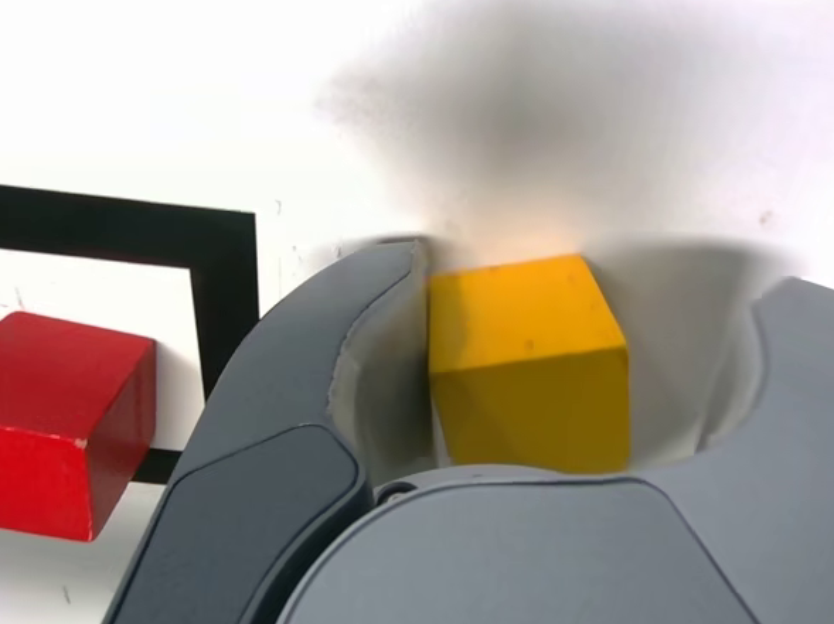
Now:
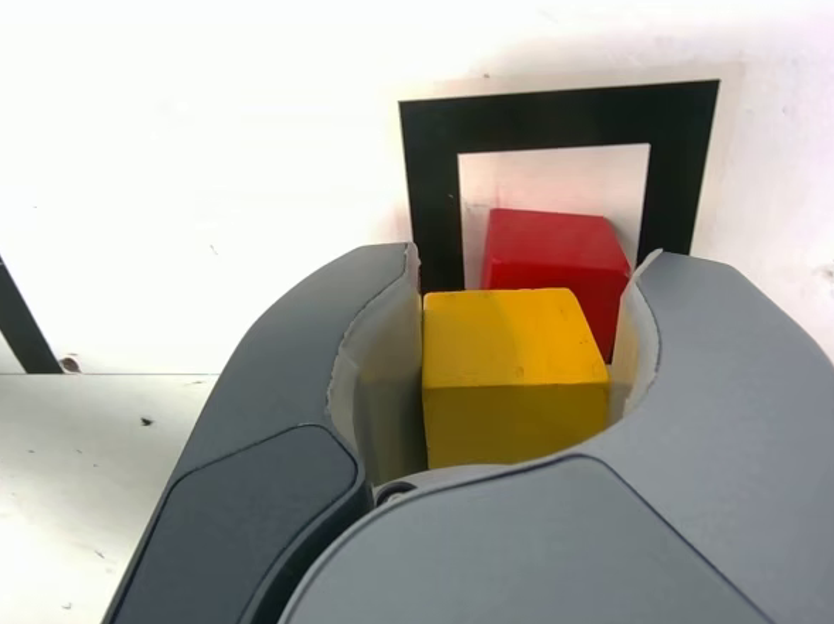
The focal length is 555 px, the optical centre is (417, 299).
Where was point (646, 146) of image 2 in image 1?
[184, 271]
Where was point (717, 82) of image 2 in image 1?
[253, 215]
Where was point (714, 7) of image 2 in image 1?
[231, 131]
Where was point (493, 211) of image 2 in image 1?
[13, 316]
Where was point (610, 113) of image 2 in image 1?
[135, 229]
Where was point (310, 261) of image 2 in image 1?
out of view
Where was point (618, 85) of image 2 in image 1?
[136, 198]
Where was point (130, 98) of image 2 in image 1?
out of view
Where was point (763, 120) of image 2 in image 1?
[314, 265]
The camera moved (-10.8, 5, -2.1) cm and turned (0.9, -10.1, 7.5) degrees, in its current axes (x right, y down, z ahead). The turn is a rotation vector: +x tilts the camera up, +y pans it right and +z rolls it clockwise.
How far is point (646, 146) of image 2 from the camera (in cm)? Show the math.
Same point in image 1: (184, 271)
Lens distortion: small
Without the rotation = (184, 271) rotated by (-0.9, 10.1, -7.5) degrees = (291, 304)
Disparity in x = 291 - 646 = -355 px
Pixels from centre = 291 - 417 = -126 px
Depth = (focal length * move right - pixels from centre * move ahead) / disparity = (555 * (-10.8) - (-126) * (-2.1)) / (-355) = (-5994 - 264.6) / (-355) = -6258.6 / (-355) = 17.6 cm
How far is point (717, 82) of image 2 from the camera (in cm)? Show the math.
Same point in image 1: (253, 215)
Lens distortion: small
Without the rotation = (253, 215) rotated by (-0.9, 10.1, -7.5) degrees = (347, 242)
Disparity in x = 347 - 717 = -370 px
Pixels from centre = 347 - 417 = -70 px
Depth = (focal length * move right - pixels from centre * move ahead) / disparity = (555 * (-10.8) - (-70) * (-2.1)) / (-370) = (-5994 - 147) / (-370) = -6141 / (-370) = 16.6 cm
